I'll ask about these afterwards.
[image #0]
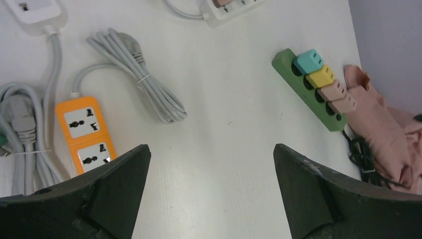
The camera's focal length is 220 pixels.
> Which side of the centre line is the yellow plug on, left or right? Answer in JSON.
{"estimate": "left"}
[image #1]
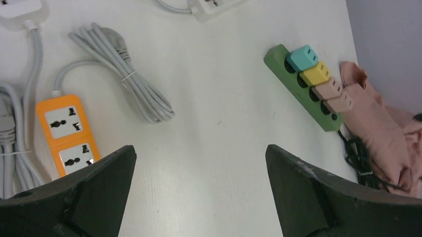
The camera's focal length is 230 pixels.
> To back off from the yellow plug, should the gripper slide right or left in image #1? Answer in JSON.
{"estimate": "right"}
